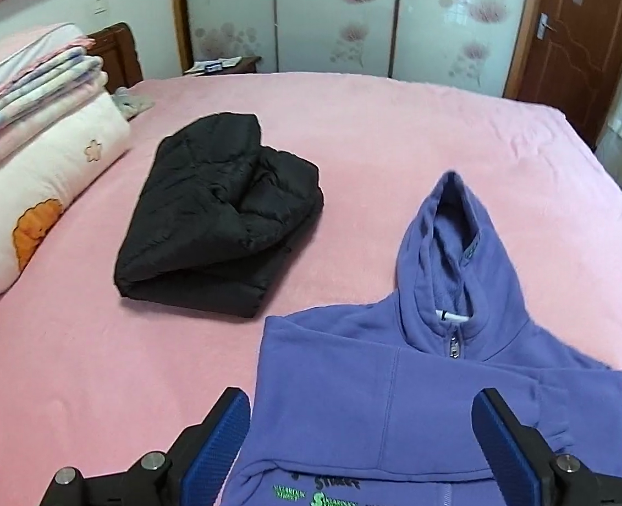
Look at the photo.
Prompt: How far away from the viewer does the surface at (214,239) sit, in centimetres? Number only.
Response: 39.9

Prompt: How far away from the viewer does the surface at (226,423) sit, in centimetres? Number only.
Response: 8.9

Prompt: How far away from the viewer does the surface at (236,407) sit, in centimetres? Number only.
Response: 9.8

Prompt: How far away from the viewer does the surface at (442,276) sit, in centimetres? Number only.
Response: 45.5

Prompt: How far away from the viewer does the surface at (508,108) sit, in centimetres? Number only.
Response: 104.6

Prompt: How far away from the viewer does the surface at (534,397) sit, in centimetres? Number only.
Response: 32.1

